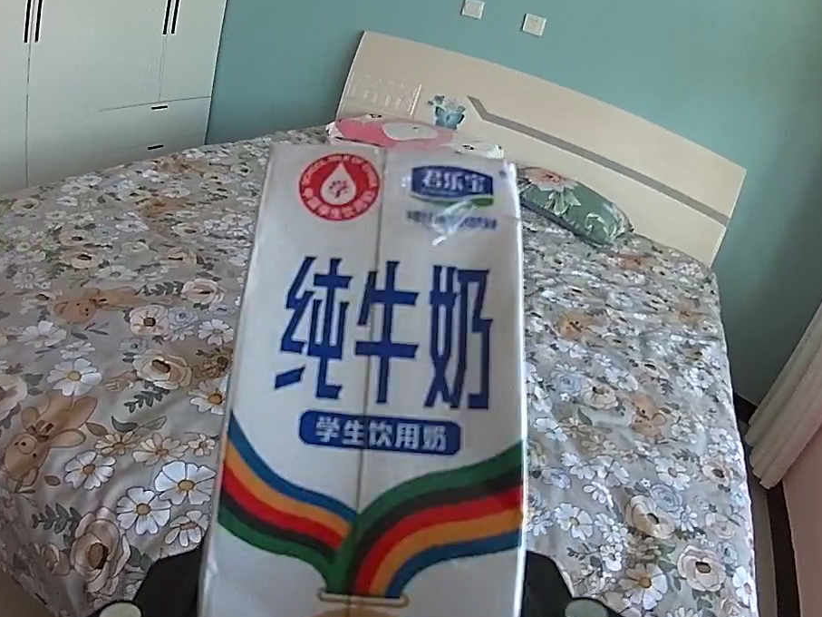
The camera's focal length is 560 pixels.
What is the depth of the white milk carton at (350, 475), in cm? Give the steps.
Actual size ≈ 4.8 cm
Opposite edges: (221, 460), (524, 497)
Size in pixels = √((524 − 221)² + (497 − 460)²) = 305 px
Distance from the camera = focal length × actual size ÷ size in pixels = 560 × 4.8 ÷ 305 = 8.8 cm
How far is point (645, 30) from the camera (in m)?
1.692
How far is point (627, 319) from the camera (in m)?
1.333
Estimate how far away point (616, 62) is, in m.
1.819
